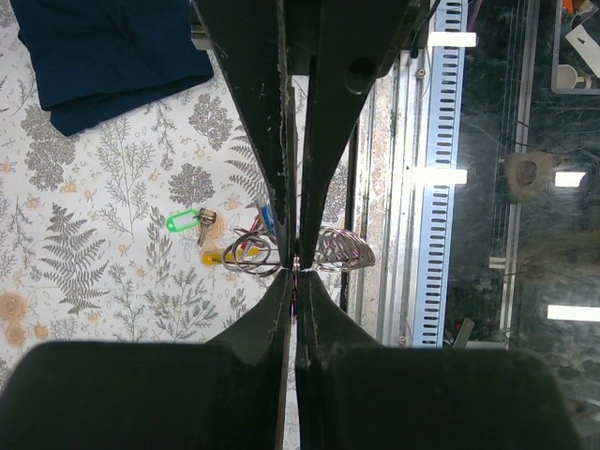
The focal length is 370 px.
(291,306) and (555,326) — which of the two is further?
(555,326)

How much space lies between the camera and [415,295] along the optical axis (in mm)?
484

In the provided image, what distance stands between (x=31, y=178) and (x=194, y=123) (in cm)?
24.3

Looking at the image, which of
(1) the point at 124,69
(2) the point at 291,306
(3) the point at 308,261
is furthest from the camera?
(1) the point at 124,69

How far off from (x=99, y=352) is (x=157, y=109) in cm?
51.5

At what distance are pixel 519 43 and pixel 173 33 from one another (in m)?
0.44

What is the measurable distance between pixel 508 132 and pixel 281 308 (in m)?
0.48

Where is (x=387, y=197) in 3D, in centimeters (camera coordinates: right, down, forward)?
(11.2, -4.3, 47.8)

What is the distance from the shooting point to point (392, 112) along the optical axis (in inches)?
18.56

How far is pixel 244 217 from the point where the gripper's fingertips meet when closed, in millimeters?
350

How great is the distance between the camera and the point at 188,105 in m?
0.48

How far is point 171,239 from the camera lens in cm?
49.6

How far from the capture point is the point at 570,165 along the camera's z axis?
1.522 feet

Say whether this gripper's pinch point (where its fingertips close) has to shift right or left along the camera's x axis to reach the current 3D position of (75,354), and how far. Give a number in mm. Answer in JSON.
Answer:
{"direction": "left", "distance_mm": 17}

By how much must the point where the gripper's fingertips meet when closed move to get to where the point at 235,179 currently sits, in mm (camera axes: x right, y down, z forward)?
(-85, -86, 337)

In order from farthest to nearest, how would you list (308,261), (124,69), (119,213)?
(119,213)
(124,69)
(308,261)

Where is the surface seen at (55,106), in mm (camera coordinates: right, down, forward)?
(-314, -157, 459)

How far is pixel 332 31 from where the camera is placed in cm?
8.2

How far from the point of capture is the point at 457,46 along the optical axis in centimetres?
46.3

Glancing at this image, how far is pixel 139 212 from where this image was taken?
0.49m

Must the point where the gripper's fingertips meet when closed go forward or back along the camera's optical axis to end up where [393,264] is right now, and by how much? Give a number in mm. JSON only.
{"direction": "forward", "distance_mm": 334}

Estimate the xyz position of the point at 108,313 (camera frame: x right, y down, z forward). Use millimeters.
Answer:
(-272, 117, 507)

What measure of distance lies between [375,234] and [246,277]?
0.18 metres

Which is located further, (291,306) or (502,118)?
(502,118)

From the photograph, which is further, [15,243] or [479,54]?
[15,243]

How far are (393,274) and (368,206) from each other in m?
0.10

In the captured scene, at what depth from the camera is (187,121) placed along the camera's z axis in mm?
484
